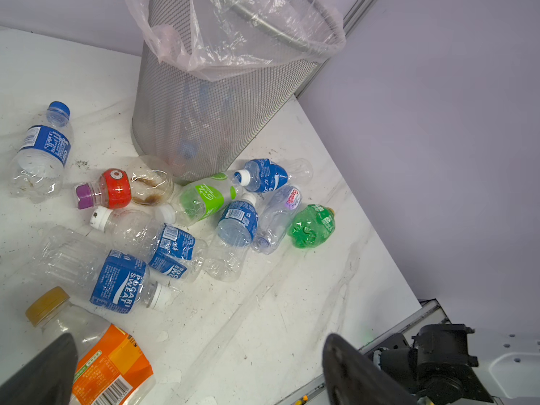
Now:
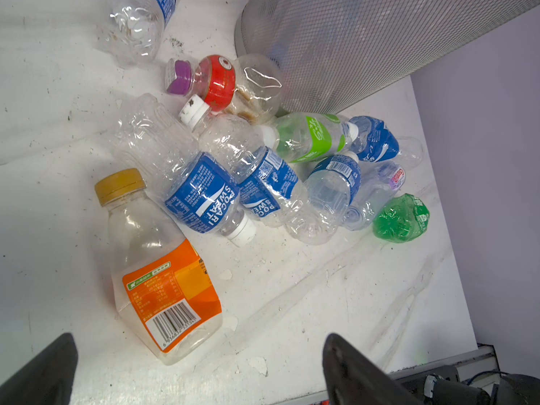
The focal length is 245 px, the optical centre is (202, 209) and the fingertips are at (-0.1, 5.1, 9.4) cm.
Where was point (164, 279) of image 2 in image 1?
[100, 365]
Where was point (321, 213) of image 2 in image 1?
[224, 258]
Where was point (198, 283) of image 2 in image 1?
[130, 357]
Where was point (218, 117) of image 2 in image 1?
[121, 216]
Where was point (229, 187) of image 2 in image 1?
[134, 272]
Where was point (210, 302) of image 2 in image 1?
[142, 369]
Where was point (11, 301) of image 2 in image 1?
out of view
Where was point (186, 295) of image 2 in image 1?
[121, 371]
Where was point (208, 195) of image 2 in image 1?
[118, 286]
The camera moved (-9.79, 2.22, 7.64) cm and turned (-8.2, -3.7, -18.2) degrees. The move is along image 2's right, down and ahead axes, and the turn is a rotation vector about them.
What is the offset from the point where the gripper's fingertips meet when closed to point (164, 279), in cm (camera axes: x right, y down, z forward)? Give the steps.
Same point in image 1: (100, 365)
Lens distortion: small
Corrected for the turn = (100, 365) rotated by (8.2, 3.7, 18.2) degrees = (90, 284)
Disparity in x = 90 - 164 = -74 px
Pixels from centre = 90 - 202 = -112 px
Depth = (focal length * move right - pixels from centre * move ahead) / disparity = (245 * (-9.79) - (-112) * 7.64) / (-74) = (-2398.55 - (-855.68)) / (-74) = -1542.87 / (-74) = 20.8 cm
Right of the camera: about -3.2 cm
Down from the camera: about 5.6 cm
Offset = (right, down, depth) - fingertips = (-3.2, 5.6, 20.8) - (-0.1, 5.1, 9.4) = (-3.1, 0.5, 11.4) cm
Is that point where the fingertips would close? no
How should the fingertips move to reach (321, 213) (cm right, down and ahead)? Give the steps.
Same point in image 1: (224, 258)
Lens distortion: small
Corrected for the turn = (224, 258) rotated by (8.2, 3.7, 18.2) degrees = (228, 230)
Disparity in x = 228 - 321 = -93 px
Pixels from centre = 228 - 202 = 26 px
Depth = (focal length * move right - pixels from centre * move ahead) / disparity = (245 * (-9.79) - 26 * 7.64) / (-93) = (-2398.55 - 198.64) / (-93) = -2597.19 / (-93) = 27.9 cm
Right of the camera: about 13.8 cm
Down from the camera: about 0.4 cm
Offset = (right, down, depth) - fingertips = (13.8, 0.4, 27.9) - (-0.1, 5.1, 9.4) = (13.9, -4.7, 18.5) cm
Is that point where the fingertips would close? no
